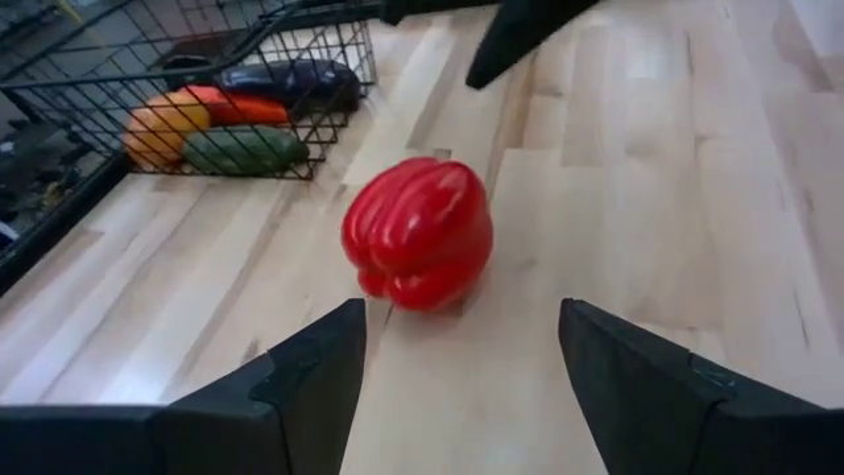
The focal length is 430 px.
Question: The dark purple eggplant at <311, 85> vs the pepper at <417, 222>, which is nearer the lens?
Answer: That would be the pepper.

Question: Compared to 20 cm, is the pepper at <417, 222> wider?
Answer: no

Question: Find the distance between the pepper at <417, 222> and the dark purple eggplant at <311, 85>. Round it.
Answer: Straight line: 28 cm.

